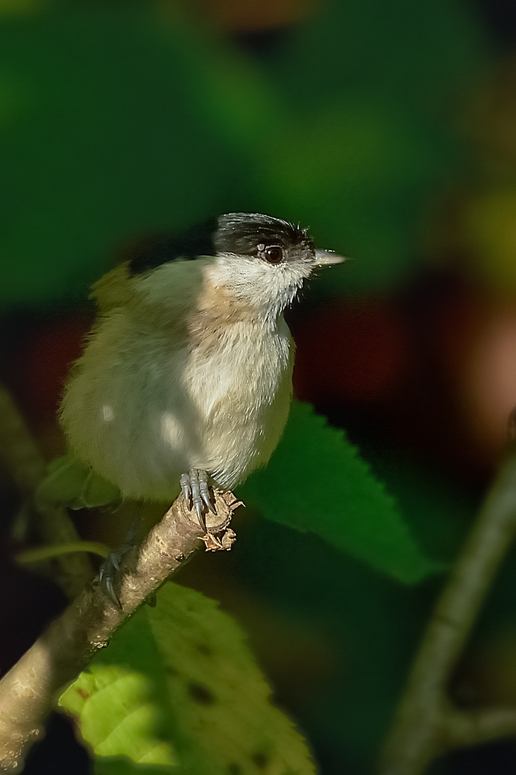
Query: Work out which of the spot at pixel 423,452 and the spot at pixel 193,463 is closer to the camera.
Result: The spot at pixel 193,463.
Query: Judge whether the bird at 186,366 lies more than 30 in away from the camera. Return a boolean.
Result: False
Query: Tell me if the green leaf at 335,497 is nearer to the camera than 20 in. Return a boolean.
Result: True
Query: Depth of the spot at pixel 481,358 from the viewer?
Result: 12.3 in.
Query: how far apart the spot at pixel 193,463 and the spot at pixel 423,452
Result: 3.2 in.
Query: Need depth of the spot at pixel 189,208 from the camera.
Result: 10.9 in.
